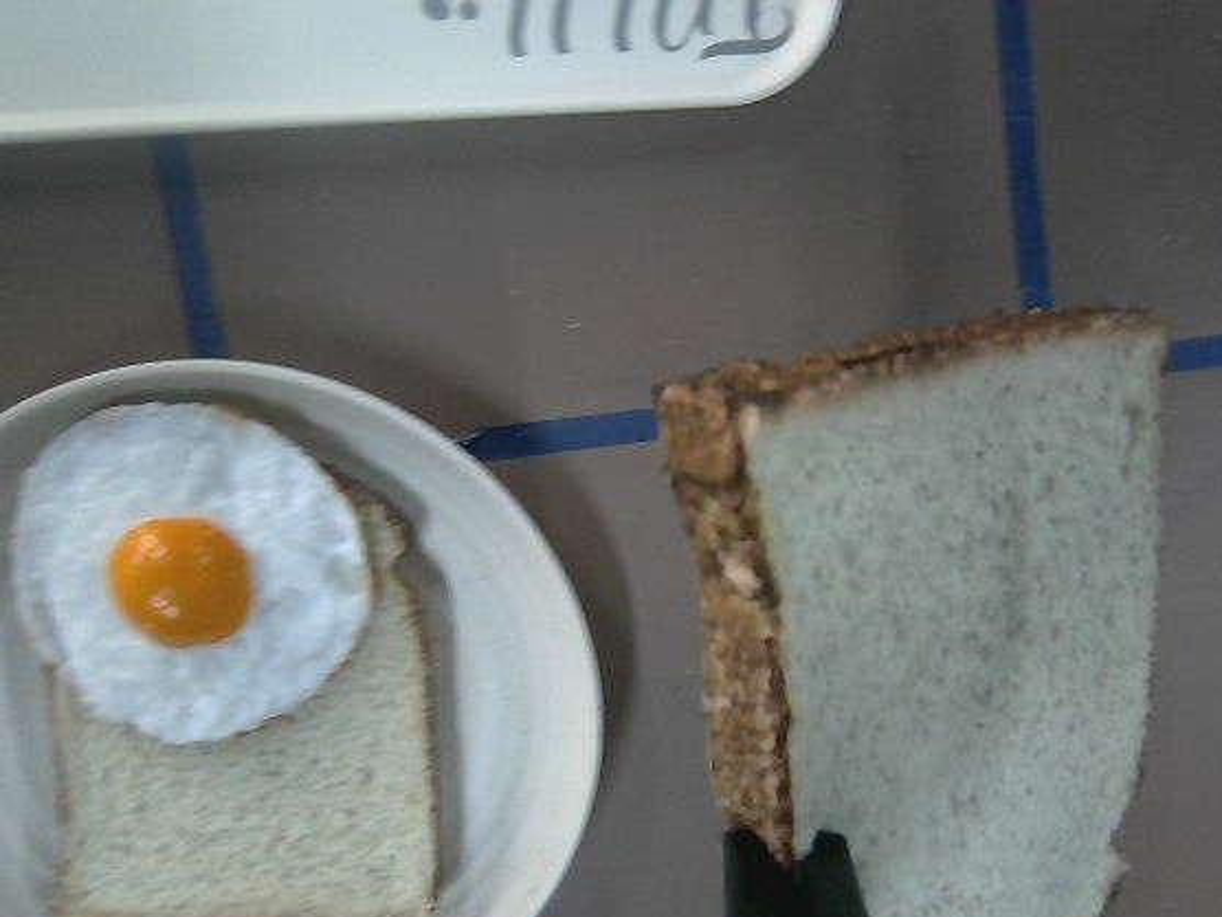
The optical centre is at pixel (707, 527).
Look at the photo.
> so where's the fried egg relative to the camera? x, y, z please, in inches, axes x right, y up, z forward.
-5.3, -0.5, 10.4
